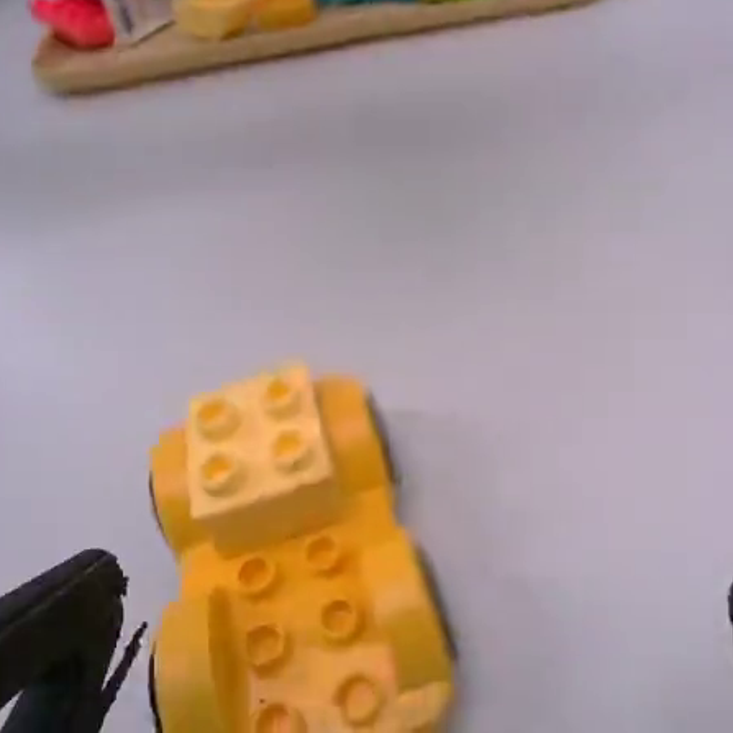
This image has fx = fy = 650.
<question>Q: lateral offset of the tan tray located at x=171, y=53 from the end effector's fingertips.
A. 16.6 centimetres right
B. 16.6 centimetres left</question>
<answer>B</answer>
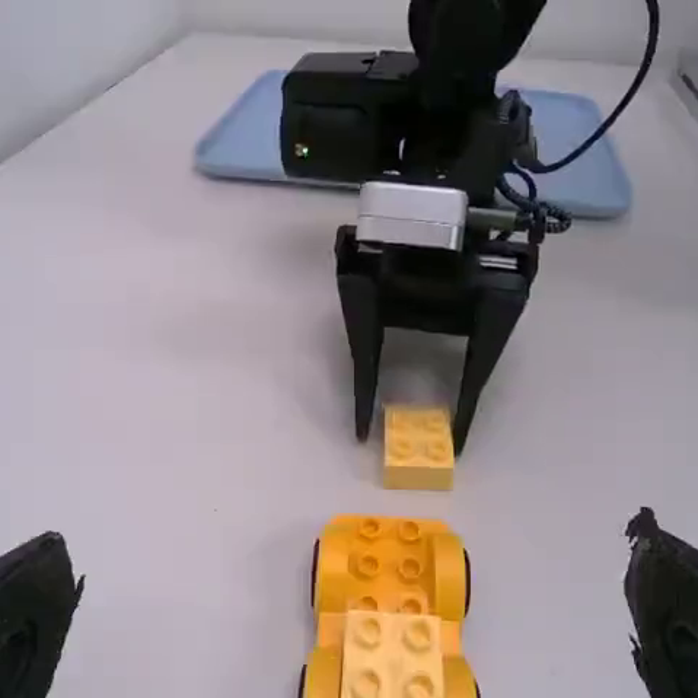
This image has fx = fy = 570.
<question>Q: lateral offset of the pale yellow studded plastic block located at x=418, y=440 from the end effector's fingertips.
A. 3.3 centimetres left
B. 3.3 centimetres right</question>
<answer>B</answer>
